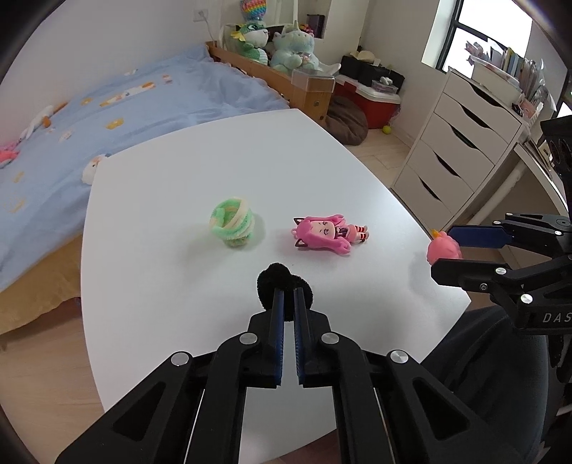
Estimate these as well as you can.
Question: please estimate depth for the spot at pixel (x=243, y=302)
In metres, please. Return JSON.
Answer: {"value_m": 0.152}

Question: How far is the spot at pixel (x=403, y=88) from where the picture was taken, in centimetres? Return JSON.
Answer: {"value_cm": 111.2}

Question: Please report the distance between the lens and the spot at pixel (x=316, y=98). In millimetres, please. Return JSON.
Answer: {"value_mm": 348}

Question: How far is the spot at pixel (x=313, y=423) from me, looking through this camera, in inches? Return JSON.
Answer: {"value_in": 4.3}

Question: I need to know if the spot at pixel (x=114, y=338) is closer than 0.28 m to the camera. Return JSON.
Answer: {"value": true}

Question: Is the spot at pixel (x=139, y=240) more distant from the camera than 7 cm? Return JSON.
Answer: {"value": true}

